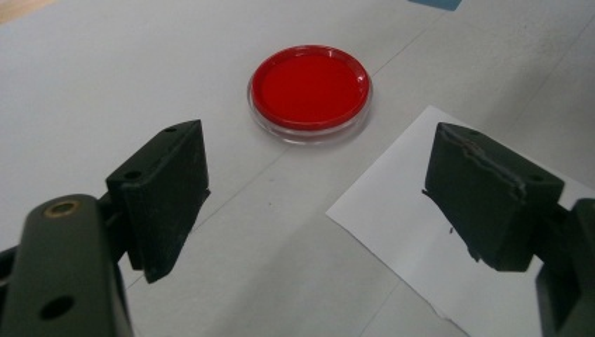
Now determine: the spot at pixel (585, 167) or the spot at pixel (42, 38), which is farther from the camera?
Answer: My answer is the spot at pixel (42, 38).
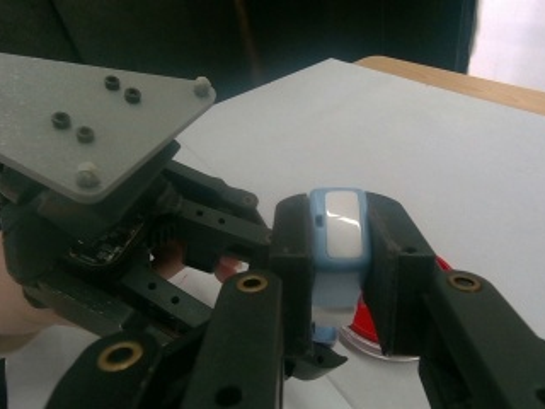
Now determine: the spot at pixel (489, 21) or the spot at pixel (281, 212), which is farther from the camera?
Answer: My answer is the spot at pixel (489, 21).
